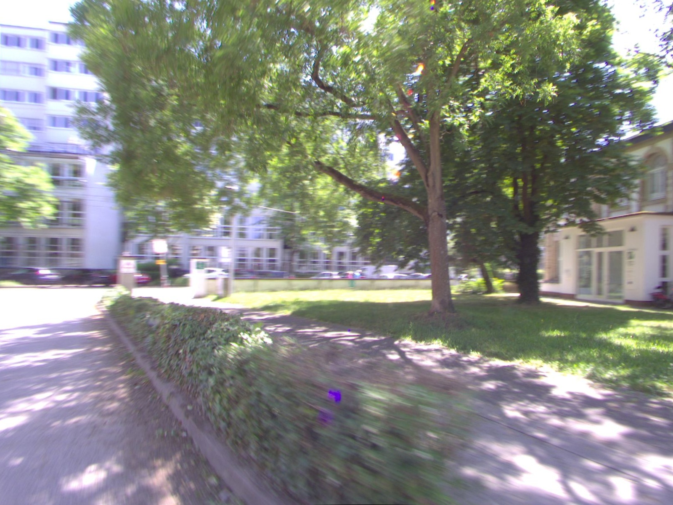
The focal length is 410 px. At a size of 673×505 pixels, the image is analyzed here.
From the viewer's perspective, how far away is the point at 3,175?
30.9 meters

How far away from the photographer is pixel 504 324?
9.37m

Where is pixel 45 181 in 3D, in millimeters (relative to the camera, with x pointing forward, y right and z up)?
(34641, -23195, 5421)

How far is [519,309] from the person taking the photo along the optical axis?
1305 centimetres

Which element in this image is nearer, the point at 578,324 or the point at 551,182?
the point at 578,324

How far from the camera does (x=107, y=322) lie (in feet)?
36.0

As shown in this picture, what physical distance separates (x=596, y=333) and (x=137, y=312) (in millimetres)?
9107

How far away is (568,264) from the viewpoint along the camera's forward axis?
2119 cm

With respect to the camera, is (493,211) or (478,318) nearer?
(478,318)

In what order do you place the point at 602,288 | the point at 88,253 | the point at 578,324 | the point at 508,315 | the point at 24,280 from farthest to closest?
the point at 88,253 > the point at 24,280 > the point at 602,288 > the point at 508,315 > the point at 578,324

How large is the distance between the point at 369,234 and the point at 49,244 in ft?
123

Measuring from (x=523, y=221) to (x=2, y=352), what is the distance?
52.0ft

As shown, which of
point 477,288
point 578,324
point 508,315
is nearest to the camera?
point 578,324

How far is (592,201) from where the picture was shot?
46.1 feet

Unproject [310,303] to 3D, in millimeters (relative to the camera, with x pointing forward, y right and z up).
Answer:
(14800, -914, -1758)

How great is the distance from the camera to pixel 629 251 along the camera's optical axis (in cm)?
1706

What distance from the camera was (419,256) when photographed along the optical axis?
13767 mm

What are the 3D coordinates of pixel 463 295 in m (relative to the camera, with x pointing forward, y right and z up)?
(22.20, 6.98, -2.26)

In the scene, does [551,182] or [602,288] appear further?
[602,288]

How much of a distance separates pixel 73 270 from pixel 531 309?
4116 cm

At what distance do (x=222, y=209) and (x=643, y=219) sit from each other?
17.0 m

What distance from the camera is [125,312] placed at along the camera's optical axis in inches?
370

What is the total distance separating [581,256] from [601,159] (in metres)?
10.8
